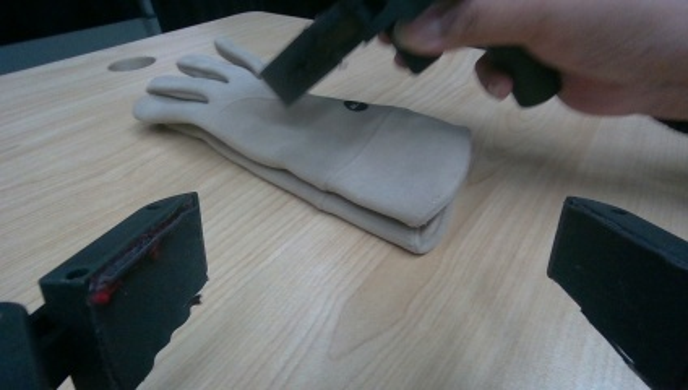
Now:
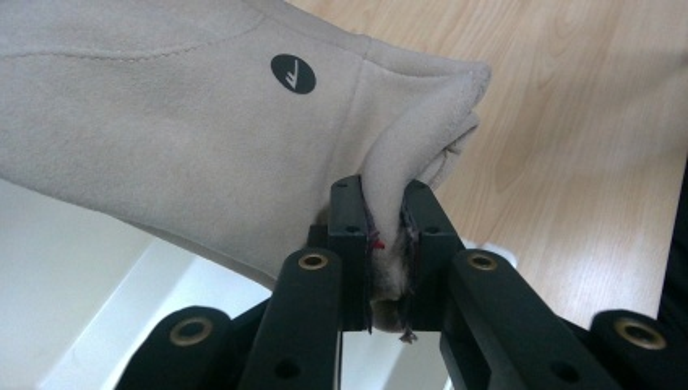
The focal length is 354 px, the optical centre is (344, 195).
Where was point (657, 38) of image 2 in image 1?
[657, 158]
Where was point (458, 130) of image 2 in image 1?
moved
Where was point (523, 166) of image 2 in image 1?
[397, 317]
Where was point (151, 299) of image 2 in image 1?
out of view
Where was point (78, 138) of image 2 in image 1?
out of view
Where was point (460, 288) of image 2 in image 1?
on the gripper
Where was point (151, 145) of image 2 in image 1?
out of view
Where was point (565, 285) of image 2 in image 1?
out of view
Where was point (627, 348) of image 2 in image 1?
on the gripper
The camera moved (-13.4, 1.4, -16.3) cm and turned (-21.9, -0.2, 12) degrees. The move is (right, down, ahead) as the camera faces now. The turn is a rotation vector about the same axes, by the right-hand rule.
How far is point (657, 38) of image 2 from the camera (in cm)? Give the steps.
Same point in image 1: (657, 158)
Lens distortion: small
Without the rotation = (657, 158) rotated by (21.9, 0.2, -12) degrees = (680, -73)
Disparity in y = -73 − 38 = -111 px
Pixels from centre = -73 − 195 = -268 px
Depth = (focal length × move down − pixels from centre × move ahead) ÷ disparity = (354 × 1.4 − (-268) × (-16.3)) ÷ (-111) = (495.6 − 4368.4) ÷ (-111) = -3872.8 ÷ (-111) = 34.9 cm
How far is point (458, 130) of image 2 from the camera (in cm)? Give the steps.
Same point in image 1: it moved, so can't triangulate
Estimated depth ≈ 11.9 cm
